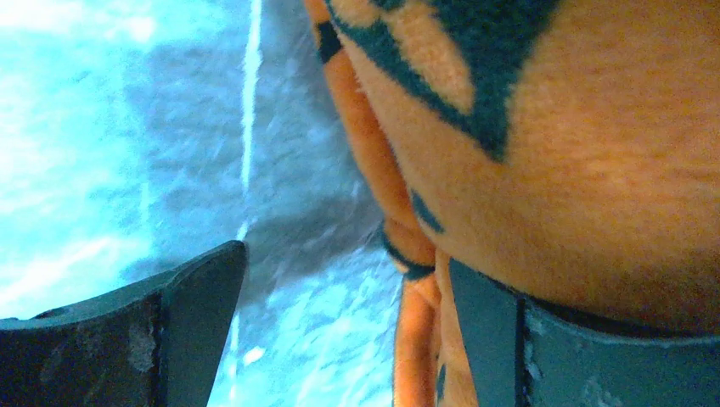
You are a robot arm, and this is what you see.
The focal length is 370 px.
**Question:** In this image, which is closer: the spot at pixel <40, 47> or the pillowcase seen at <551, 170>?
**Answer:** pillowcase seen at <551, 170>

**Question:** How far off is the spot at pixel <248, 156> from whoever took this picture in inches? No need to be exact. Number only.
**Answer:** 6

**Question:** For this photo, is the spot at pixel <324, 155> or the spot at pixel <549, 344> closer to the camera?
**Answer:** spot at pixel <549, 344>

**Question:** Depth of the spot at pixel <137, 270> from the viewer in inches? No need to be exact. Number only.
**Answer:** 5

